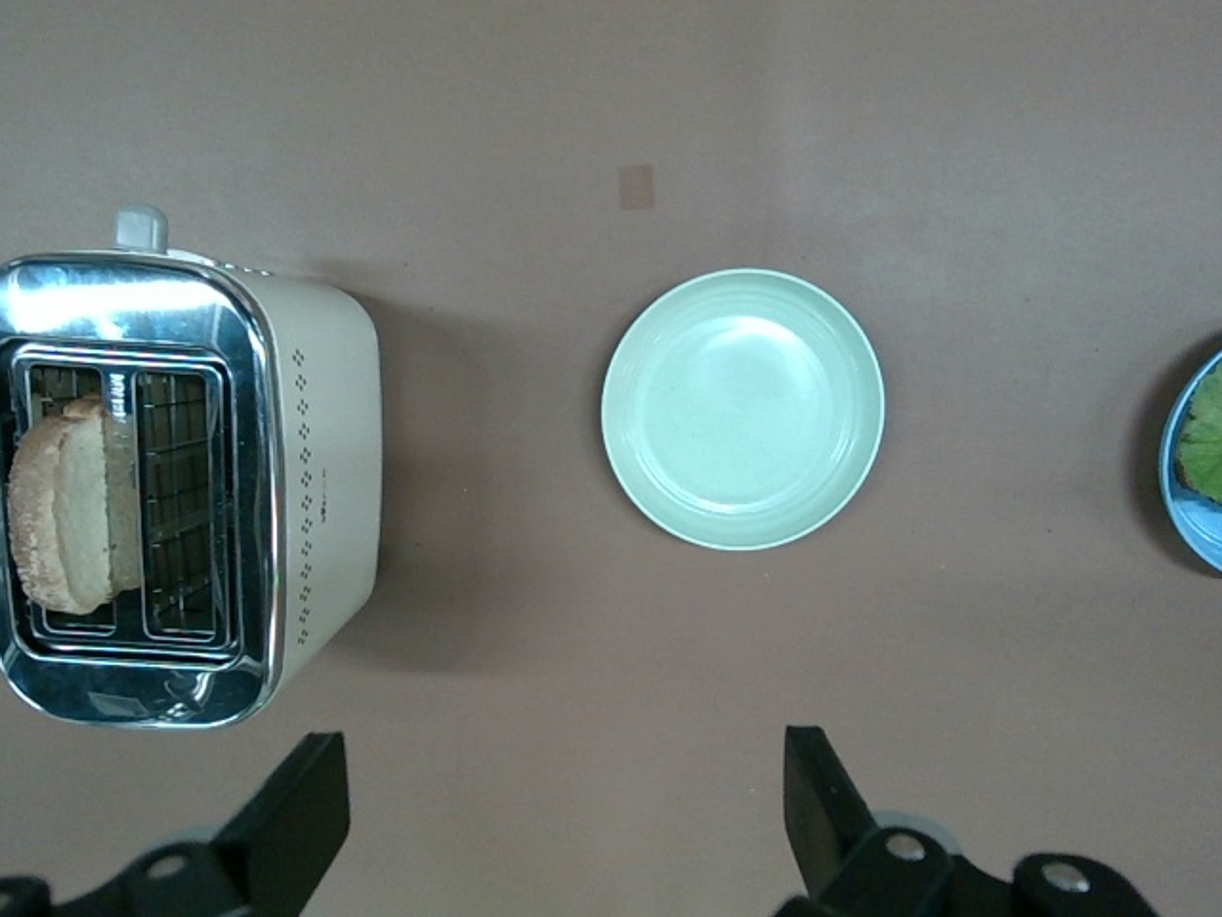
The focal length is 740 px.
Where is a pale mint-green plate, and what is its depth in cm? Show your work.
Location: (745, 383)
Edge pixels: (602, 409), (883, 409)
Span in pixels = 883 - 602 = 281 px
Actual span ≈ 20.0 cm
Distance = focal length * actual span / span in pixels = 740 * 20.0 / 281 = 52.7 cm
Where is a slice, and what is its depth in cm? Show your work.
Location: (73, 505)
Edge pixels: (67, 405), (78, 615)
Span in pixels = sqrt((78 - 67)^2 + (615 - 405)^2) = 210 px
Actual span ≈ 10.1 cm
Distance = focal length * actual span / span in pixels = 740 * 10.1 / 210 = 35.6 cm
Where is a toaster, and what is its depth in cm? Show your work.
Location: (235, 373)
Edge pixels: (190, 255), (190, 726)
Span in pixels = 726 - 255 = 471 px
Actual span ≈ 24.9 cm
Distance = focal length * actual span / span in pixels = 740 * 24.9 / 471 = 39.1 cm
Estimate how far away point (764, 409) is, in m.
0.536
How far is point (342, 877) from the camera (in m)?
0.615
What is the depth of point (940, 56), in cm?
50.1
